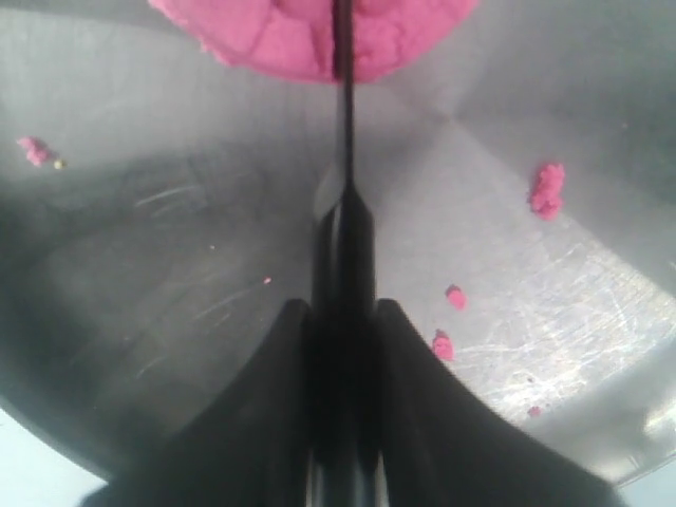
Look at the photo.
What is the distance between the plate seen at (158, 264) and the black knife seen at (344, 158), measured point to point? It's about 53 millimeters.
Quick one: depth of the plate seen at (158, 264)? About 131 millimeters.
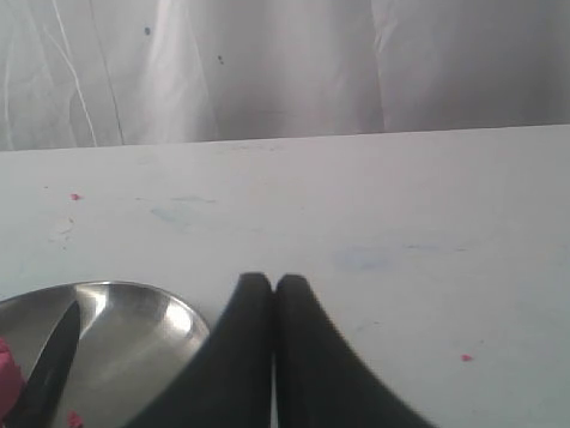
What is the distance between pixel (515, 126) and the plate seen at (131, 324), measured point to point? It's about 465 millimeters.
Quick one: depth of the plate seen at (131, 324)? About 442 millimeters.
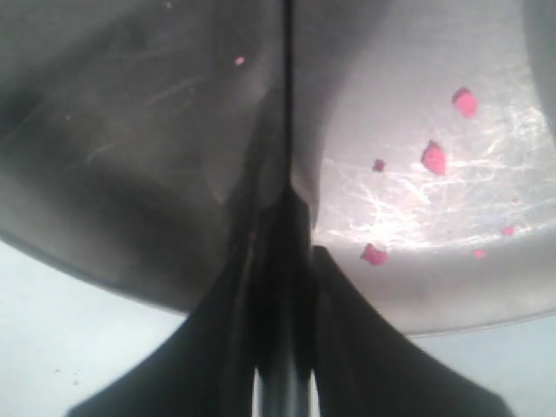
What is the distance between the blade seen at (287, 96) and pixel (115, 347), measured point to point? It's about 118 millimeters.
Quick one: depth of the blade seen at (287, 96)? About 96 millimeters.
